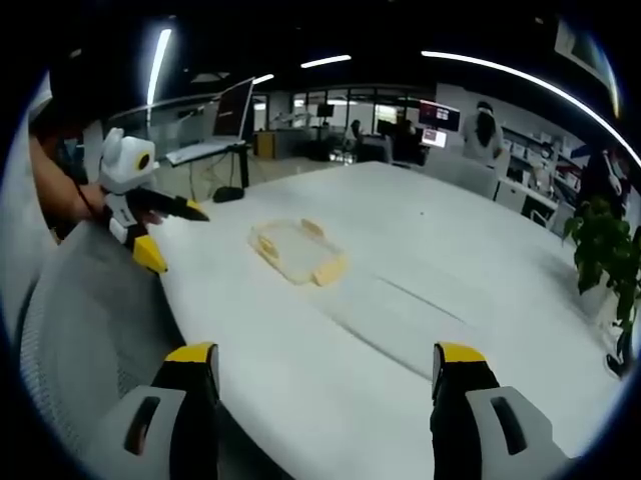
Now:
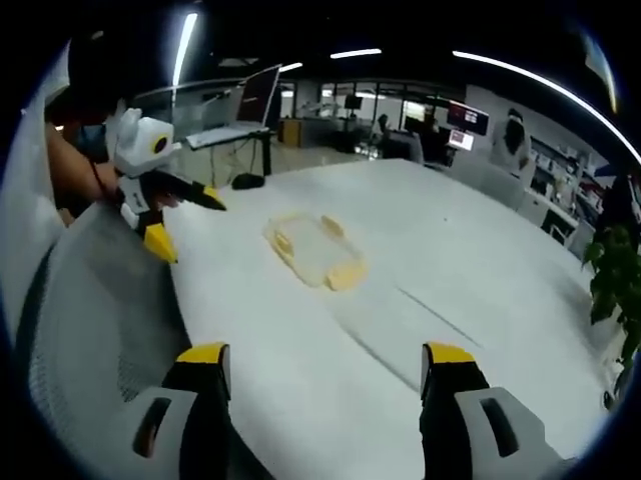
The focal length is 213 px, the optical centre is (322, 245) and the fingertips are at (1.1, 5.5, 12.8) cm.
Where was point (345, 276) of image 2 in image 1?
[328, 272]
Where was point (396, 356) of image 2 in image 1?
[386, 339]
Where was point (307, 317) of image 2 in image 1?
[296, 312]
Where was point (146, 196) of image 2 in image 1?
[133, 211]
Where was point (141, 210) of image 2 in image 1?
[129, 224]
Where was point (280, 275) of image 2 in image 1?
[266, 277]
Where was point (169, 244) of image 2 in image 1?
[158, 254]
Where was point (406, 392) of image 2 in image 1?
[399, 372]
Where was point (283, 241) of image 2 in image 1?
[268, 244]
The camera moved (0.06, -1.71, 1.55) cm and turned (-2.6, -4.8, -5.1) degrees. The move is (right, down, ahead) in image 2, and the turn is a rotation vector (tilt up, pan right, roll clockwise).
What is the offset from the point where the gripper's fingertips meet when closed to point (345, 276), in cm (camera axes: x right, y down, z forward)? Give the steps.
Same point in image 1: (328, 272)
Lens distortion: too large to triangulate
Depth by eye ≈ 30.2 cm
Right of the camera = (x − centre x) × depth / focal length = (345 − 322) × 30.2 / 213 = 3.3 cm
Down from the camera = (y − centre y) × depth / focal length = (276 − 245) × 30.2 / 213 = 4.4 cm
From the fingertips = (right, down, depth) − fingertips = (3.3, 4.4, 30.2) − (1.1, 5.5, 12.8) = (2.2, -1.1, 17.4) cm
Between the fingers? no
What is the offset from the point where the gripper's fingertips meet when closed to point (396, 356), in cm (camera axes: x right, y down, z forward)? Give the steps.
Same point in image 1: (386, 339)
Lens distortion: too large to triangulate
Depth by eye ≈ 20.4 cm
Right of the camera ≈ 8.2 cm
Down from the camera ≈ 12.4 cm
From the fingertips = (right, down, depth) − fingertips = (8.2, 12.4, 20.4) − (1.1, 5.5, 12.8) = (7.1, 6.9, 7.6) cm
Between the fingers? no
